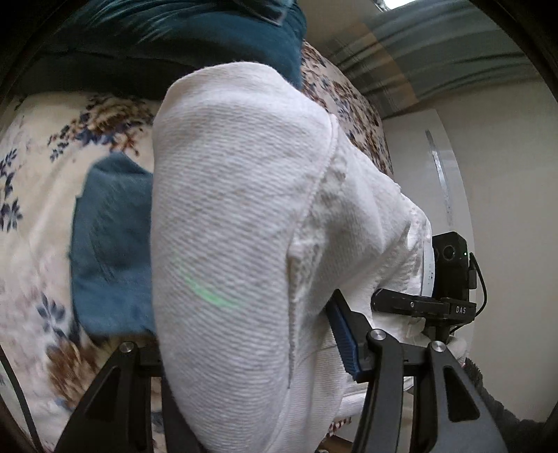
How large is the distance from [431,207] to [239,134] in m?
1.44

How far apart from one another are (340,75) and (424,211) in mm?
1007

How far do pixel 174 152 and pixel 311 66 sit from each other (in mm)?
1082

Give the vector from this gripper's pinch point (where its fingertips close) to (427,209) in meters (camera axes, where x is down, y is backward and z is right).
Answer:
(-0.204, -0.991, 0.937)

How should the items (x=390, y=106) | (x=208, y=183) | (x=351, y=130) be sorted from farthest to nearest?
(x=390, y=106) → (x=351, y=130) → (x=208, y=183)

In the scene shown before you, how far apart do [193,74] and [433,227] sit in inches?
55.89

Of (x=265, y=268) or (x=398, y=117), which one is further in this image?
(x=398, y=117)

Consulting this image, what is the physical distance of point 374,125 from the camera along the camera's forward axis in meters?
1.21

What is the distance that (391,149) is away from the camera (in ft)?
4.36

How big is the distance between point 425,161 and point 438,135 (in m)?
0.26

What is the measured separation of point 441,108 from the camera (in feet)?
3.50

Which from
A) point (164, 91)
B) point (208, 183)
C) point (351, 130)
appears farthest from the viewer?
point (351, 130)

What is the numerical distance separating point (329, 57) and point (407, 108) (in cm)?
72.6

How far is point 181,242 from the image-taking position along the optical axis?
5.9 cm

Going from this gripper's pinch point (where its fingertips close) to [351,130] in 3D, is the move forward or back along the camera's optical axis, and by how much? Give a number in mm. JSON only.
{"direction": "forward", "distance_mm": 775}

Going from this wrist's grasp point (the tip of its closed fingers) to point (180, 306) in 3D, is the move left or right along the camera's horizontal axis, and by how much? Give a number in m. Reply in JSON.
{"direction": "left", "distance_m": 0.029}

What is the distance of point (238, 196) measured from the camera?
6.1 centimetres

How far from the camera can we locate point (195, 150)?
61 mm

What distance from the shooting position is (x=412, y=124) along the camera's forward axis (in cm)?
123.2

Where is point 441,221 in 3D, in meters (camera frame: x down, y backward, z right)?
(-0.094, -1.053, 1.003)

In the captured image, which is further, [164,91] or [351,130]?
[351,130]

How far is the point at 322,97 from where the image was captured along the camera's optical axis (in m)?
0.78

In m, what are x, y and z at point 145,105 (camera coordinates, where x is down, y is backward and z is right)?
(-0.258, -0.297, -0.266)

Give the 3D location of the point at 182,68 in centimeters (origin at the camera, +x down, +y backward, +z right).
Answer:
(-32.4, -28.4, -19.1)

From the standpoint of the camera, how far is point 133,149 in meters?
0.28

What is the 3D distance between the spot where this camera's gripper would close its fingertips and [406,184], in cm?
144.5

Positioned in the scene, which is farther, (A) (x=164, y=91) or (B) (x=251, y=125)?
(A) (x=164, y=91)
